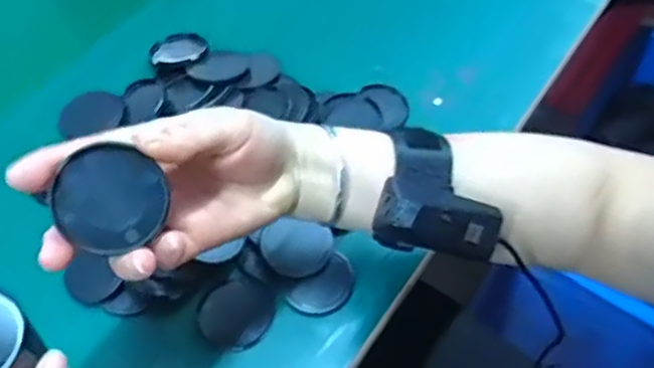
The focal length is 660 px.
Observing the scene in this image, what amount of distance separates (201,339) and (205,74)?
0.228 m

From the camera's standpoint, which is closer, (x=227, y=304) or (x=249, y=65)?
(x=227, y=304)

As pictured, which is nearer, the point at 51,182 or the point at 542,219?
the point at 51,182

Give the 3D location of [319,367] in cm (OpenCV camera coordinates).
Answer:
(-0.5, 11.8, 42.8)

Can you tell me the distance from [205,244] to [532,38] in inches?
53.34

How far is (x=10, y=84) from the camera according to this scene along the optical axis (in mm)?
2188

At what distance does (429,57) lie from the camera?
1.531 m

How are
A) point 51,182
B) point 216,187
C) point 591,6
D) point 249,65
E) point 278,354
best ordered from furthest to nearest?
1. point 591,6
2. point 249,65
3. point 278,354
4. point 216,187
5. point 51,182

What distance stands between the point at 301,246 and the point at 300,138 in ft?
0.408

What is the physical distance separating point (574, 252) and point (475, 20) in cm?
113.4

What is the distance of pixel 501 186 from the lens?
39.0 centimetres

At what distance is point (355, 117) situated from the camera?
0.534 metres

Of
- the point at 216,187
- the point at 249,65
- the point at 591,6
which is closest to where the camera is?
the point at 216,187

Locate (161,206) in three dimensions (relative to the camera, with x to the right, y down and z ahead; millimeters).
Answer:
(-76, 10, 306)

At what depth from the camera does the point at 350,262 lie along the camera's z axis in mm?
479

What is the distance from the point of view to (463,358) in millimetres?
680

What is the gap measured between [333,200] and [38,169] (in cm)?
16.4

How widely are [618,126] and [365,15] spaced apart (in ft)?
1.740

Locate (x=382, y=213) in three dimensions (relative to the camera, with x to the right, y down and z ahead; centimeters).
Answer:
(3.0, 1.6, 35.2)

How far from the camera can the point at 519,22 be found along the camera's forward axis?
1491mm

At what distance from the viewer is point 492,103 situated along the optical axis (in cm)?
168.8

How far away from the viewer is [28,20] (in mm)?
2126
